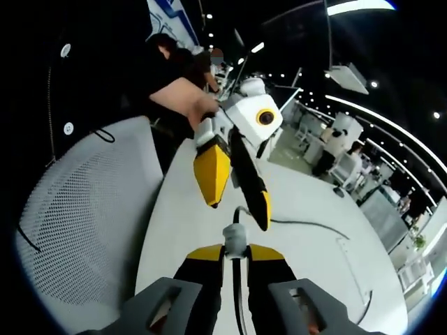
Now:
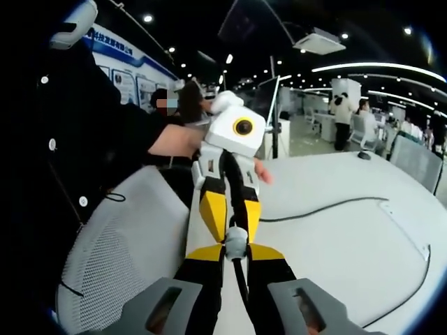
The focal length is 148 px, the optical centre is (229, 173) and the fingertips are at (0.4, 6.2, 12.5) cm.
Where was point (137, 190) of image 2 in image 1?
[125, 138]
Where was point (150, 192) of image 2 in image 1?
[135, 145]
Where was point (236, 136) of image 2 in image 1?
[255, 122]
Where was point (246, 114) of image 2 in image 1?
[274, 107]
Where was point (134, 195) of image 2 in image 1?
[120, 141]
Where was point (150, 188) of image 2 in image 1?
[137, 140]
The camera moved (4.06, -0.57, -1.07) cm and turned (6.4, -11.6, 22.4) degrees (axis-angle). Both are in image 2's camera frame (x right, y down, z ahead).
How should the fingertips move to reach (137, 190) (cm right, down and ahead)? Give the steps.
Same point in image 1: (125, 138)
Lens distortion: too large to triangulate
Depth by eye ~ 27.0 cm
Right of the camera ~ -19.5 cm
Down from the camera ~ 3.8 cm
Offset = (right, down, depth) - fingertips = (-19.5, 3.8, 27.0) - (0.4, 6.2, 12.5) = (-19.9, -2.4, 14.5) cm
Between the fingers? no
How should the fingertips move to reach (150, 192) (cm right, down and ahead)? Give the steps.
Same point in image 1: (135, 145)
Lens distortion: too large to triangulate
Depth by eye ~ 30.1 cm
Right of the camera ~ -18.0 cm
Down from the camera ~ 4.5 cm
Offset = (right, down, depth) - fingertips = (-18.0, 4.5, 30.1) - (0.4, 6.2, 12.5) = (-18.4, -1.7, 17.6) cm
Between the fingers? no
